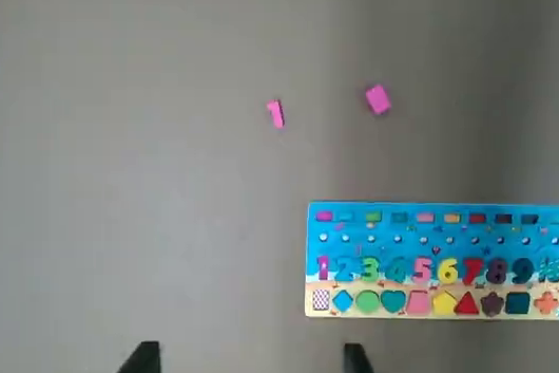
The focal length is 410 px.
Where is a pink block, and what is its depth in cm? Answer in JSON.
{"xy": [377, 96], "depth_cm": 54.6}
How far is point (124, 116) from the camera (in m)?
0.567
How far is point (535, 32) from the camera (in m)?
0.534
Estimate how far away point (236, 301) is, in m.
0.626
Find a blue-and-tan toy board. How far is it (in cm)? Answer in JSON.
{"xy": [382, 259], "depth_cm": 60.5}
